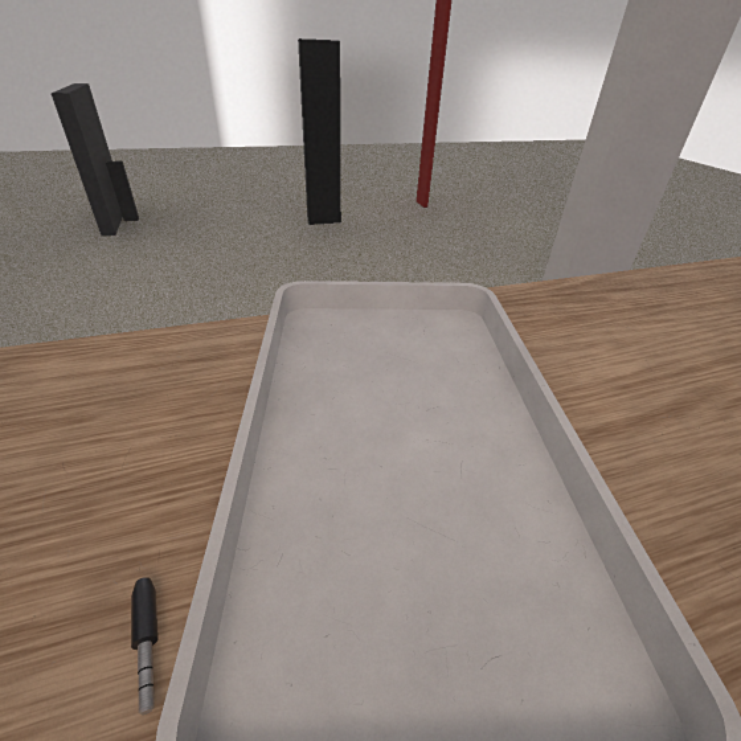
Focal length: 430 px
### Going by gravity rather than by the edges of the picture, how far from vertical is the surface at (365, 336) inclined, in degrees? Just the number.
90

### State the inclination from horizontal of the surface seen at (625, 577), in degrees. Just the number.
90

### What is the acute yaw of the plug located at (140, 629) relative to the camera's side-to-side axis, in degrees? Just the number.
66

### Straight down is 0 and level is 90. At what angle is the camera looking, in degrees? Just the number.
52

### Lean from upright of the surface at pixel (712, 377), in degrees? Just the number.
90

